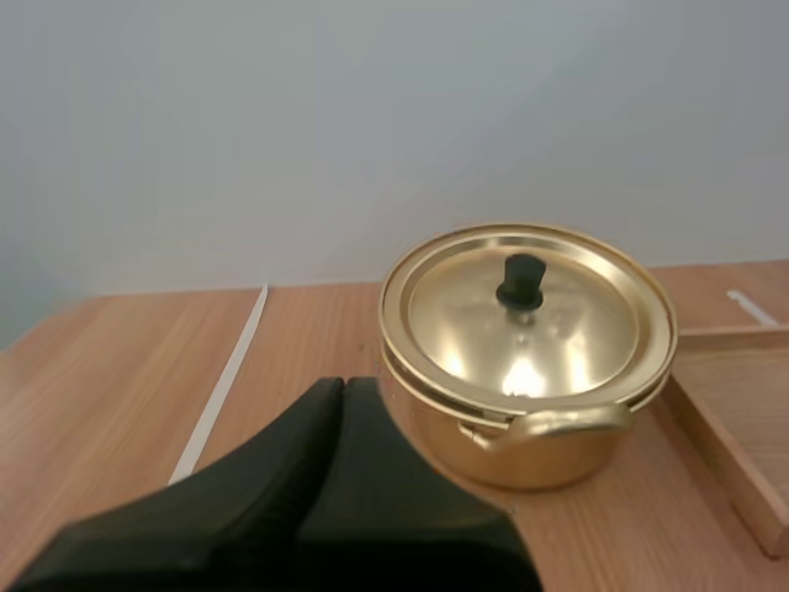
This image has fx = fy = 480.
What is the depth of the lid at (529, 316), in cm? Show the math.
Physical size ≈ 16.8 cm
Endpoints: (383, 333), (668, 300)
Size in the image = √((668 - 383)² + (333 - 300)²) = 287 px
Distance = focal length × physical size / size in the image = 480 × 16.8 / 287 = 28.1 cm
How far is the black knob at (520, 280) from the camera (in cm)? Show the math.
Physical size ≈ 3.2 cm
Endpoints: (517, 309), (523, 254)
Size in the image = √((523 - 517)² + (309 - 254)²) = 55 px
Distance = focal length × physical size / size in the image = 480 × 3.2 / 55 = 27.9 cm
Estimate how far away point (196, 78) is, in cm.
40.6
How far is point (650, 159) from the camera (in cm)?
44.4
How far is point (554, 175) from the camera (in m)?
0.45
